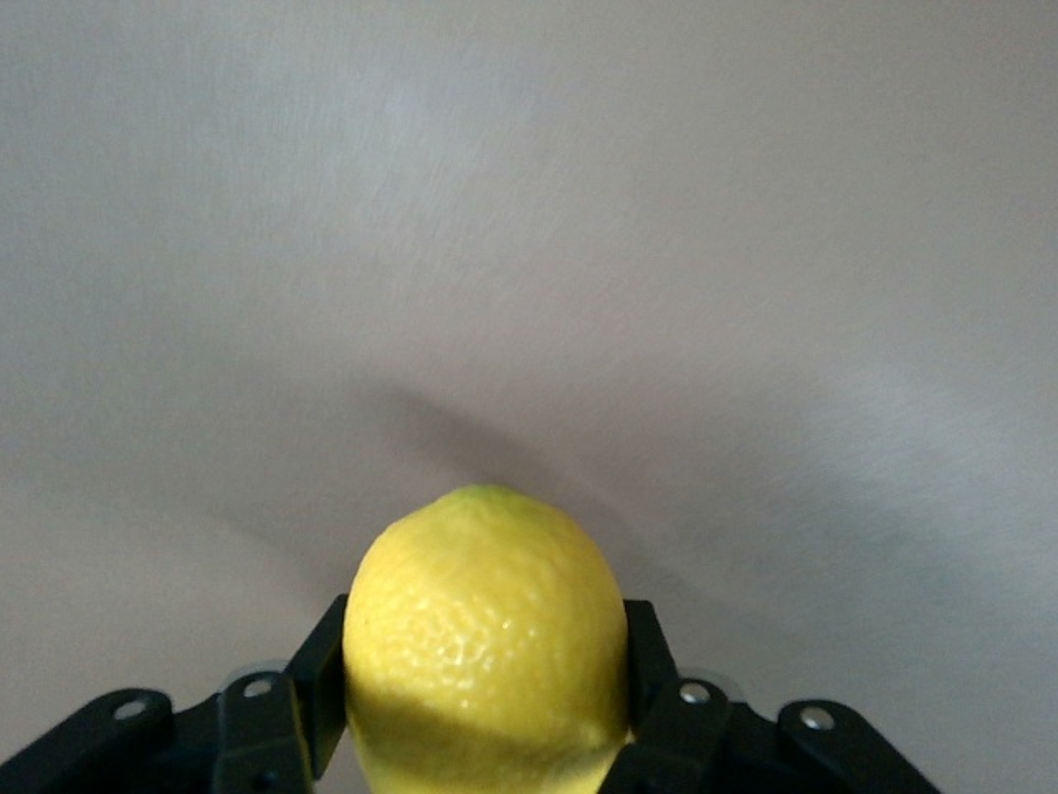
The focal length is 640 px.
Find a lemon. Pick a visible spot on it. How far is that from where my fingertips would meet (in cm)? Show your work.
Where the fingertips would meet: pixel (493, 646), depth: about 16.4 cm
Lemon: pixel (486, 637), depth: about 11.7 cm
Forward = object depth - fingertip depth = 11.7 - 16.4 = -4.7 cm
Right of the fingertips: about 0.2 cm
Down from the fingertips: about -1.9 cm
Distance = sqrt(forward^2 + right^2 + down^2) = sqrt((-4.7)^2 + 0.2^2 + (-1.9)^2) = 5.1 cm
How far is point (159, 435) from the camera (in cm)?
19.0
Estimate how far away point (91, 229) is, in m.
0.181
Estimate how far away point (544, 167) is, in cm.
17.7
